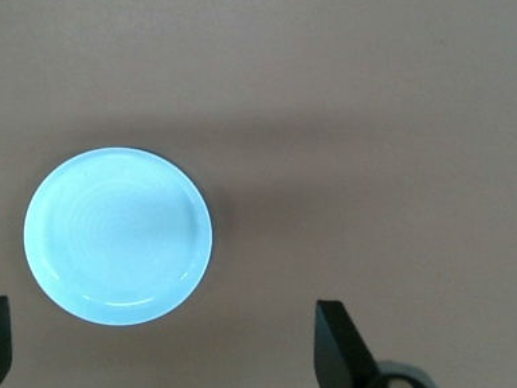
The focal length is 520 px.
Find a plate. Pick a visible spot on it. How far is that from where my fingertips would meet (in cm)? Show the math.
Where the fingertips would meet: at (167, 313), depth ≈ 16.4 cm
Plate: at (116, 219), depth ≈ 51.9 cm
Forward = object depth - fingertip depth = 51.9 - 16.4 = 35.5 cm
Right of the fingertips ≈ -7.5 cm
Down from the fingertips ≈ 3.5 cm
Total distance = √(forward² + right² + down²) = √(35.5² + (-7.5)² + 3.5²) = 36.5 cm
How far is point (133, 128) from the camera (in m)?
0.510
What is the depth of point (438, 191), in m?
0.530
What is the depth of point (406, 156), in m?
0.524
